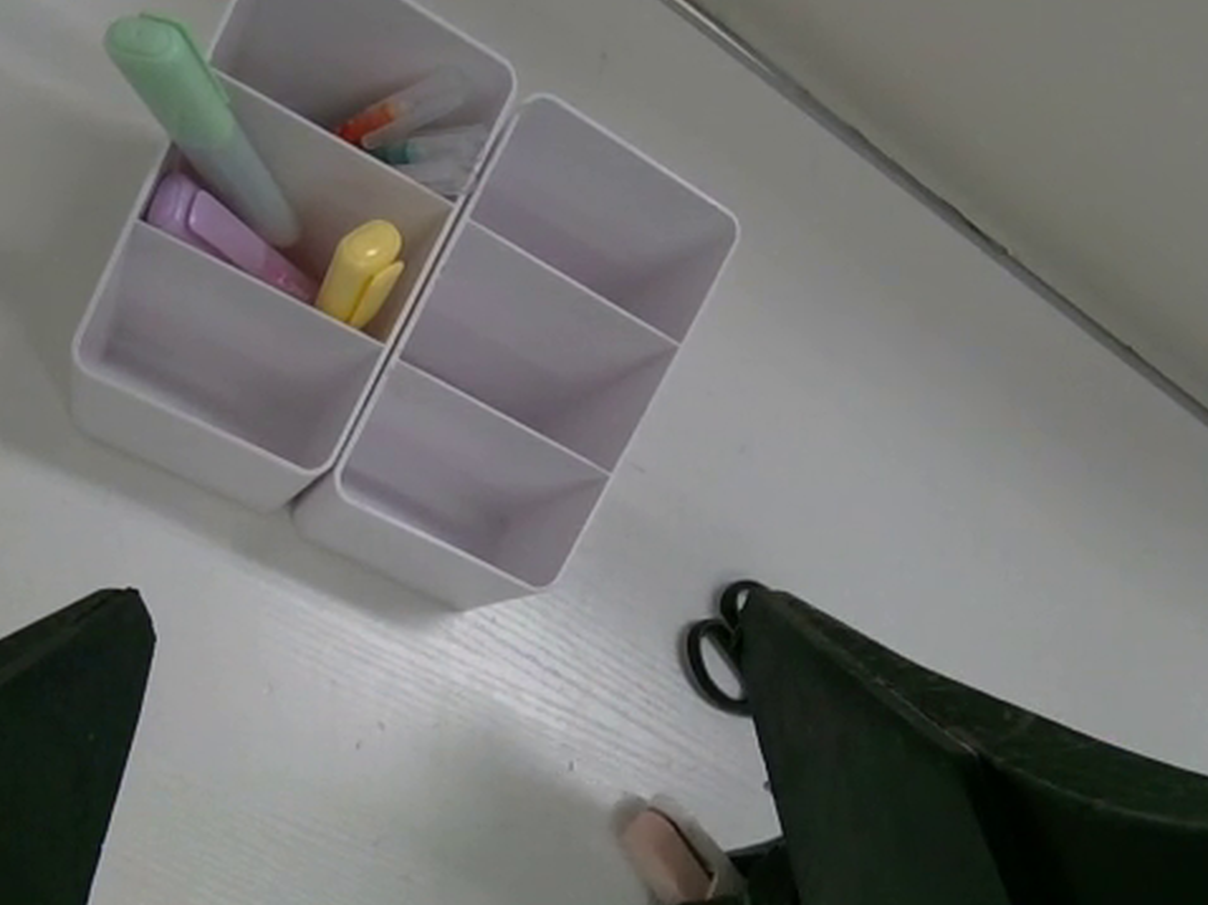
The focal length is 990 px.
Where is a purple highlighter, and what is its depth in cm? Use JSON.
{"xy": [185, 211], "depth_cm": 32.6}
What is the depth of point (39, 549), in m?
0.369
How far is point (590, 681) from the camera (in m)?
0.451
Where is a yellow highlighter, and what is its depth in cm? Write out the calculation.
Position in the image: (365, 266)
Edge pixels: (335, 256), (393, 286)
Apparent size = √((393 − 335)² + (286 − 256)²) = 65 px
Real size ≈ 2.2 cm
Depth = focal length × real size / apparent size = 990 × 2.2 / 65 = 33.5 cm
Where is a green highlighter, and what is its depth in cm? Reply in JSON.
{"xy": [152, 51], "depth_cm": 26.7}
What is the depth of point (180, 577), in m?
0.388
